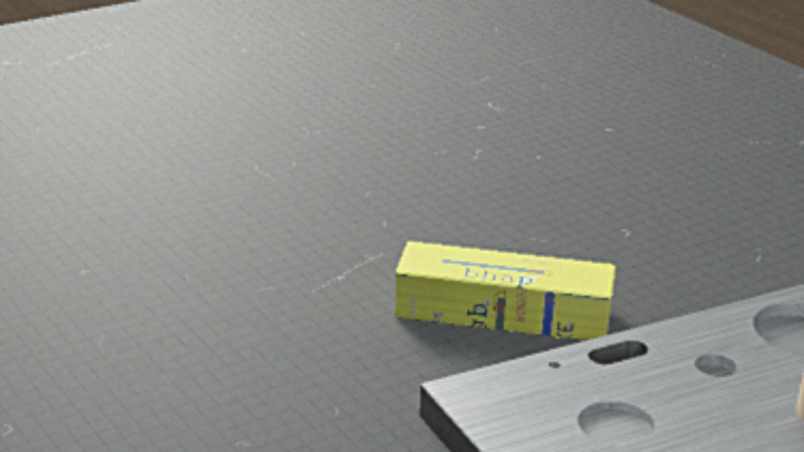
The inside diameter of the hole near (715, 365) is 1.7 cm.
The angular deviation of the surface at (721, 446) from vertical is 90 deg.
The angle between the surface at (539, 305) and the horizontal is 90 deg.
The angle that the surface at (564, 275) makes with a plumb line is 90 deg.
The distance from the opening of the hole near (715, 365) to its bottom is 0.5 cm.
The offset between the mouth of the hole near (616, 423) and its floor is 0.4 cm.
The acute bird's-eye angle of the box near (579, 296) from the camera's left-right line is 11 deg.
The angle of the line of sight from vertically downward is 62 deg.
